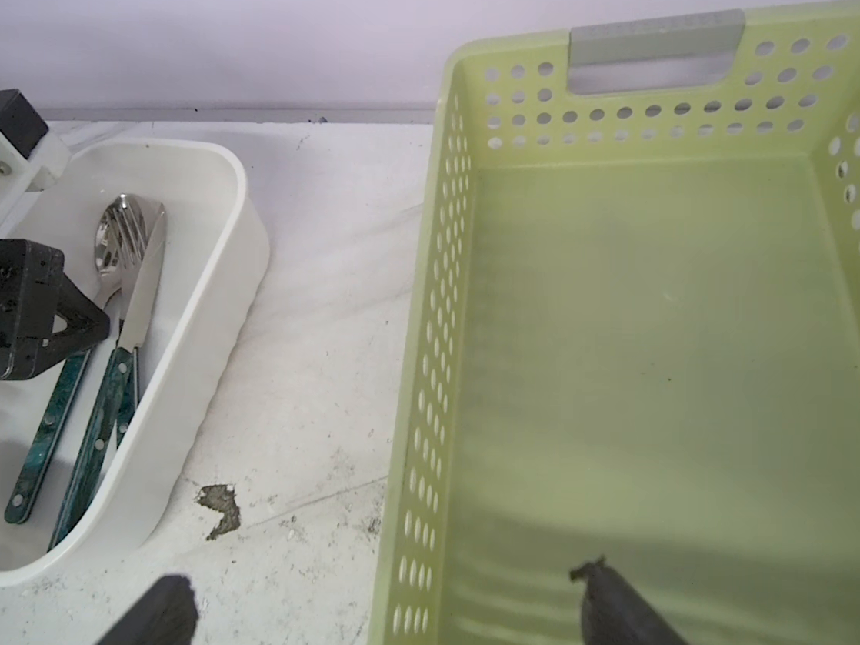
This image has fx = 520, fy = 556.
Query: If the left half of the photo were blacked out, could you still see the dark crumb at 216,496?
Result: No.
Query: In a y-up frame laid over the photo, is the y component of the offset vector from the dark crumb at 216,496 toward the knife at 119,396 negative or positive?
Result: Positive.
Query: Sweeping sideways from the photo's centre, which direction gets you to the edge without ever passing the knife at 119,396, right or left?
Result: Right.
